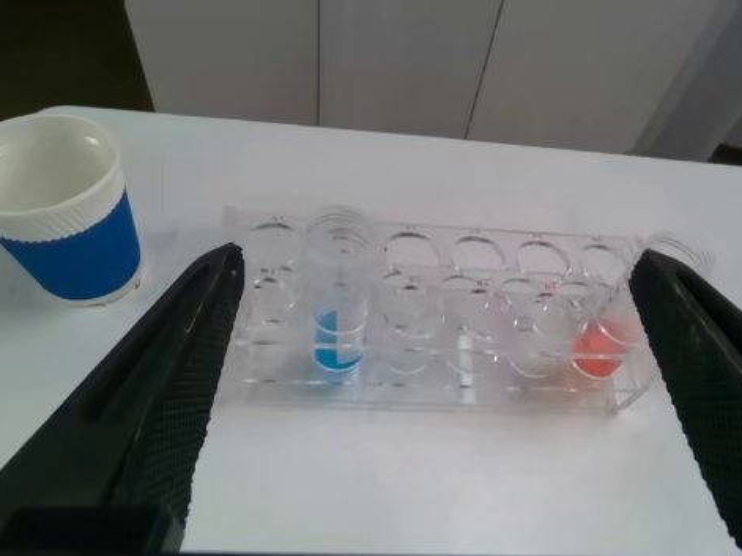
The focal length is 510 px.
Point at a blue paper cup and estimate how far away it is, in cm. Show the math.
Pixel: (32, 172)
Opposite edges: (10, 253), (116, 143)
Apparent size = sqrt((116 - 10)^2 + (253 - 143)^2) = 153 px
Physical size ≈ 7.8 cm
Distance = focal length * physical size / apparent size = 510 * 7.8 / 153 = 26.0 cm
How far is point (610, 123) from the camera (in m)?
1.07
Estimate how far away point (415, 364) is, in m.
0.27
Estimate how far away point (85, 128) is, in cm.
27.7
